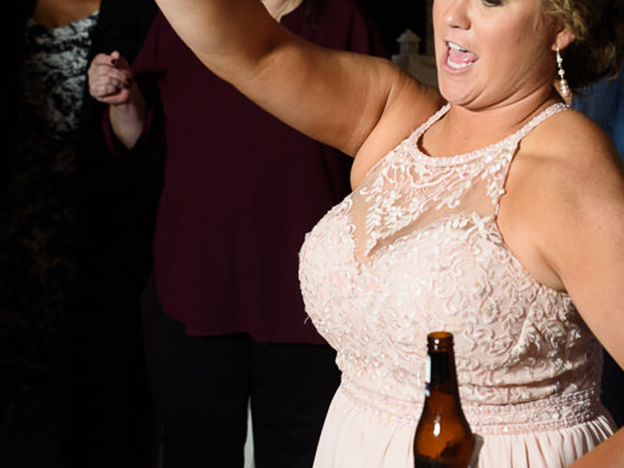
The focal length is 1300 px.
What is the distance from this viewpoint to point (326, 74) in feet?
5.70

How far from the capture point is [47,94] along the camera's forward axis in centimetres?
335

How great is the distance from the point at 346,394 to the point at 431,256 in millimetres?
273

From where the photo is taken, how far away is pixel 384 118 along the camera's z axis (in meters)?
1.82

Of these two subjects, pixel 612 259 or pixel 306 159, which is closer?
pixel 612 259

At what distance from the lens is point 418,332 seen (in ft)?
4.92

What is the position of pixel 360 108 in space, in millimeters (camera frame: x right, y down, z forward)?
(67, -172, 1793)

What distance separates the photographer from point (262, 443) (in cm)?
288

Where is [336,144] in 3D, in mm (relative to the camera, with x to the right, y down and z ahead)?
(35, -126, 1843)

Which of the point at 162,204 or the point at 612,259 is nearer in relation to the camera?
the point at 612,259

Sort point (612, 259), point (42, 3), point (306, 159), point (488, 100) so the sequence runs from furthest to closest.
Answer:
point (42, 3) > point (306, 159) > point (488, 100) > point (612, 259)

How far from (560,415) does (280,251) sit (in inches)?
48.9

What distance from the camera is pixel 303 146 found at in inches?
107

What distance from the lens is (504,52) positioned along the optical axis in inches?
60.9

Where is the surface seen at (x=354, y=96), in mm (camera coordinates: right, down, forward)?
(57, -188, 1780)

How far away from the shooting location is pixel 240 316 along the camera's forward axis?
2761mm

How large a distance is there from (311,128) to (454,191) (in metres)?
0.29

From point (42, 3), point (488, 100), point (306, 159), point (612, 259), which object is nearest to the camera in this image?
point (612, 259)

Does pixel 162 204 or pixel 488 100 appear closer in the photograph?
pixel 488 100

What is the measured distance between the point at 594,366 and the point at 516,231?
234 mm

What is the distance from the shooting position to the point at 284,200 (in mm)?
2720

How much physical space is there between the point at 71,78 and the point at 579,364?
2.09 metres

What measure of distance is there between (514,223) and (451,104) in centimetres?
25
